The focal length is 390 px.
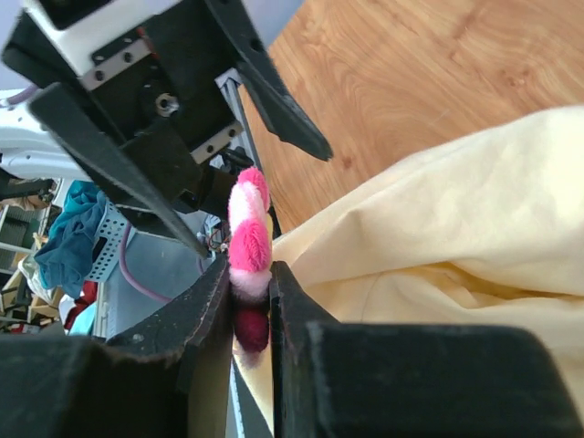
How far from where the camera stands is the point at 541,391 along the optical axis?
3.2 cm

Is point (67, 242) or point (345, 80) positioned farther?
point (67, 242)

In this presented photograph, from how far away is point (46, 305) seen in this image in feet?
4.64

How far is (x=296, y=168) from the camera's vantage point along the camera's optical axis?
49.7 cm

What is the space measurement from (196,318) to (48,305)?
1.62 metres

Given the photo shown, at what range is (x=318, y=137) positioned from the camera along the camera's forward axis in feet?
0.74

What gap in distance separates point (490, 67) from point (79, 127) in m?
0.32

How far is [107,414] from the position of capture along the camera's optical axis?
4.0cm

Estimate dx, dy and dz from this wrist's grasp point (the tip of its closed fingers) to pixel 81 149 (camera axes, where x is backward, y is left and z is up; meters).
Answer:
(-0.055, 0.099, 0.055)

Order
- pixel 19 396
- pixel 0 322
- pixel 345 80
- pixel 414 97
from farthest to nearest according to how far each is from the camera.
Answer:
pixel 0 322 → pixel 345 80 → pixel 414 97 → pixel 19 396

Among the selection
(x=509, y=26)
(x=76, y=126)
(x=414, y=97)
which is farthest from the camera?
(x=414, y=97)

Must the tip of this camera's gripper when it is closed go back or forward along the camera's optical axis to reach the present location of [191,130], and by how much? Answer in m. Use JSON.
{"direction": "forward", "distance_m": 0.116}

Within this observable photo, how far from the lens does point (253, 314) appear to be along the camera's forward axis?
0.390 ft

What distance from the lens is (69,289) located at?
813mm

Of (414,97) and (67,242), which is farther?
(67,242)

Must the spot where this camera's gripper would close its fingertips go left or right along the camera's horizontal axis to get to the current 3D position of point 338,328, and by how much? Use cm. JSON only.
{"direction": "right", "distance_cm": 1.9}

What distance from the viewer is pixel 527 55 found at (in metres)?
0.32

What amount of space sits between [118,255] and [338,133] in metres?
0.62

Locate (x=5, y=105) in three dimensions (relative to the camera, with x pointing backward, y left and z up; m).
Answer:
(-0.377, 0.291, 0.116)

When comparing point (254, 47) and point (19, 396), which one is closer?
point (19, 396)

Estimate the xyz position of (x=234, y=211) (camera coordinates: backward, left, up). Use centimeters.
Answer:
(-12.2, 1.8, 0.2)

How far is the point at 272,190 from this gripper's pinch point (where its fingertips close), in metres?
0.38

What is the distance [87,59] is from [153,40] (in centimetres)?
4.0

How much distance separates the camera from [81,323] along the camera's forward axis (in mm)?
1030

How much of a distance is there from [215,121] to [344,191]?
186mm

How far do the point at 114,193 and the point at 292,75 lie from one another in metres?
0.41

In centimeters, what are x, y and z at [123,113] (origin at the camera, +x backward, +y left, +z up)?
(-23.9, 10.6, 6.6)
